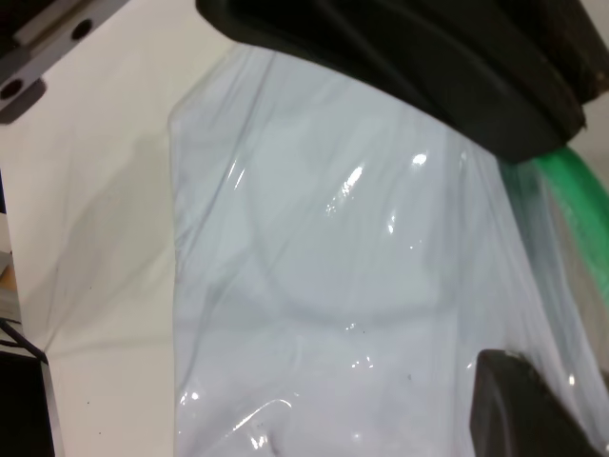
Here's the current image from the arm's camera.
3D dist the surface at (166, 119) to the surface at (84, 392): 0.185 meters.
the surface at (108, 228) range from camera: 0.412 meters.
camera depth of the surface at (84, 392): 0.362 meters.
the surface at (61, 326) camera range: 0.414 meters.
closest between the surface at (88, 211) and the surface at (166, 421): The surface at (166, 421).
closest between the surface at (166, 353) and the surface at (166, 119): The surface at (166, 353).
